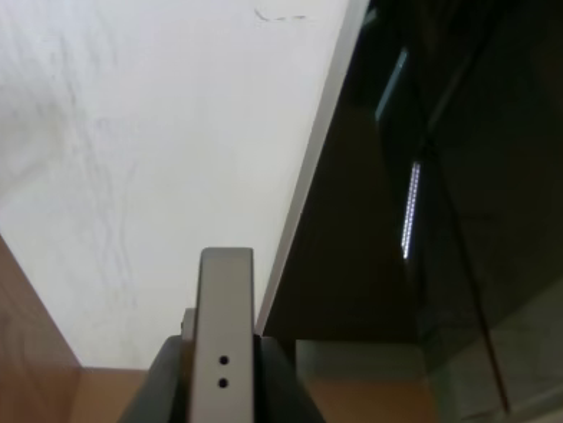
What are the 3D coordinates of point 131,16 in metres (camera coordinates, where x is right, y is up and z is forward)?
(-0.108, 0.140, 0.321)

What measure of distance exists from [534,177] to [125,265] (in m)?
0.63

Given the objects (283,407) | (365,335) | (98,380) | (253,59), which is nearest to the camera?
(283,407)

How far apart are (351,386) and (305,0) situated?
0.93 meters

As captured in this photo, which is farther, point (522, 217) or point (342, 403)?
point (342, 403)

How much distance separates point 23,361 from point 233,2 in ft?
2.14

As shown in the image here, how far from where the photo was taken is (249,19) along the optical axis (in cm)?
32.9

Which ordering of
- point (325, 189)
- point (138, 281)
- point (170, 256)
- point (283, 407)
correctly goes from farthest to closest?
point (325, 189), point (138, 281), point (170, 256), point (283, 407)

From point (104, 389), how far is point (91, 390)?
0.03 m

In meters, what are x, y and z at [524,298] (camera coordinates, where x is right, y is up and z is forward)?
(0.470, -0.168, 0.961)

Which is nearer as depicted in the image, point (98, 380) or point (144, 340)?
point (144, 340)

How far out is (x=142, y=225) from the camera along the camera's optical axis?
560 mm

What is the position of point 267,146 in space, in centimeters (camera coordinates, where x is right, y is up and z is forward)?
(-1.4, 6.2, 44.5)

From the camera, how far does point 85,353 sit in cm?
98.0

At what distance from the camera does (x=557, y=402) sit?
1.32 metres

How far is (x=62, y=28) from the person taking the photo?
32.6 cm

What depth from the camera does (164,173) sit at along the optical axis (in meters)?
0.47

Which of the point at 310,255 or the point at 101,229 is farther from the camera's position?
the point at 310,255

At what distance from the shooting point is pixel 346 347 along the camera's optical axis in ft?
3.69

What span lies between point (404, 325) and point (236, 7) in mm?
977

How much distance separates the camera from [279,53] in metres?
0.36

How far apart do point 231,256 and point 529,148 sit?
737 millimetres

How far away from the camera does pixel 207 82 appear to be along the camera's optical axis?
376mm
